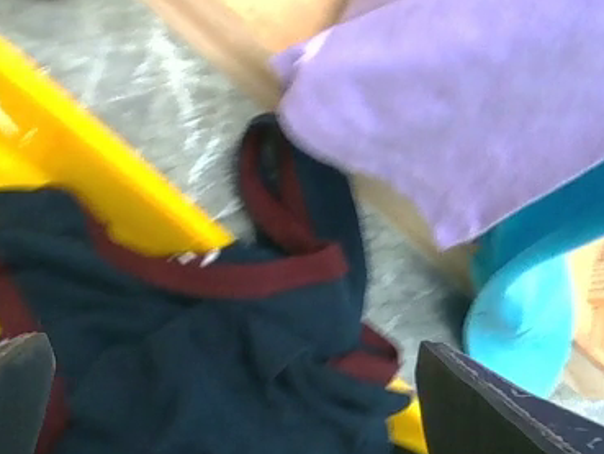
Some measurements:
1. Report the depth value at the spot at pixel (x=151, y=125). I need it in mm. Format: JSON
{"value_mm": 394}
2. depth from camera for the spot at pixel (x=90, y=415)
I need it in mm. Format: JSON
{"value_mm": 272}
3. Measured from the camera, is the spot at pixel (x=375, y=246) farther than the spot at pixel (x=77, y=84)? Format: JSON
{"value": true}
4. Farther one, the spot at pixel (x=511, y=61) or the spot at pixel (x=280, y=330)? Format: JSON
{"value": "spot at pixel (x=280, y=330)"}
5. At what distance from the camera does the spot at pixel (x=59, y=233) appear, in mm? Format: JSON
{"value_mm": 316}
